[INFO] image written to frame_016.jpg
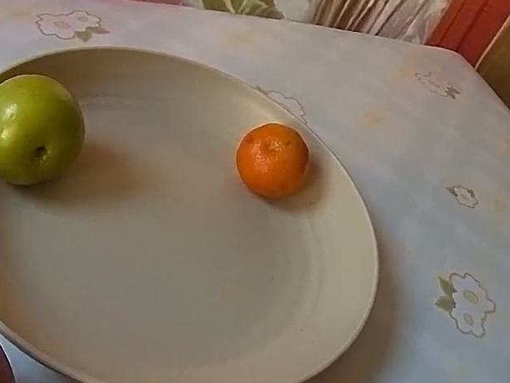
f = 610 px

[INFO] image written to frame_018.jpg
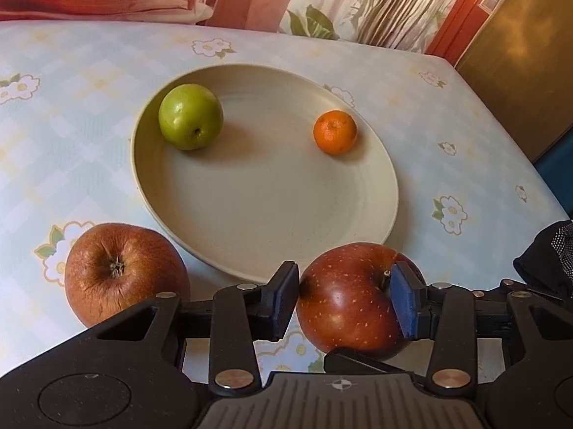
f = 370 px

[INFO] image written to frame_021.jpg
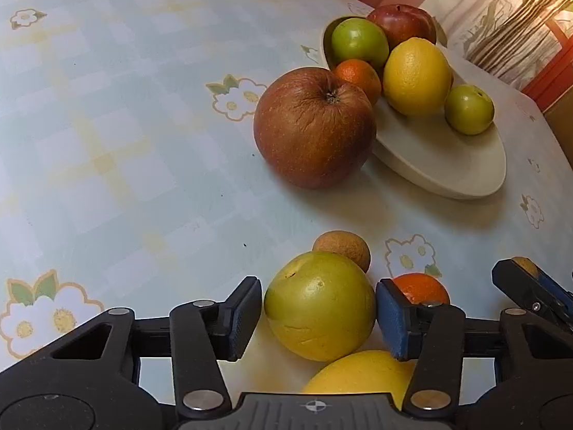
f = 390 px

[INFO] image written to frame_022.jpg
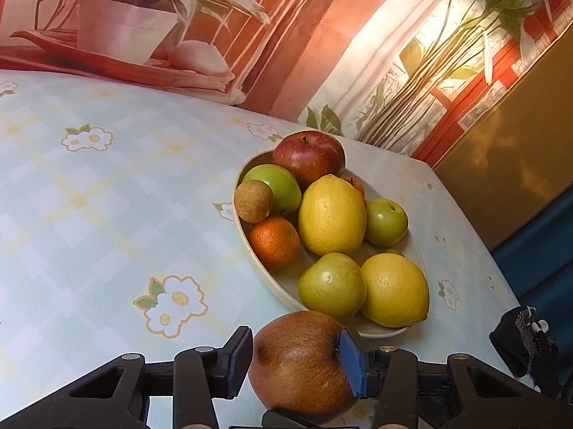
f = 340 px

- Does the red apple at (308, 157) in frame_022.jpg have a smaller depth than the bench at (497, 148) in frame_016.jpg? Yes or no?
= Yes.
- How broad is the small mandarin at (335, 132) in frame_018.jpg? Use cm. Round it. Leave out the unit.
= 4
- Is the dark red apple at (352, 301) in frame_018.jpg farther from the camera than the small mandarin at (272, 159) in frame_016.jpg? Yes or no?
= No.
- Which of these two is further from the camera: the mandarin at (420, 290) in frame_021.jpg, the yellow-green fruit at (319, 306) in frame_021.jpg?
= mandarin
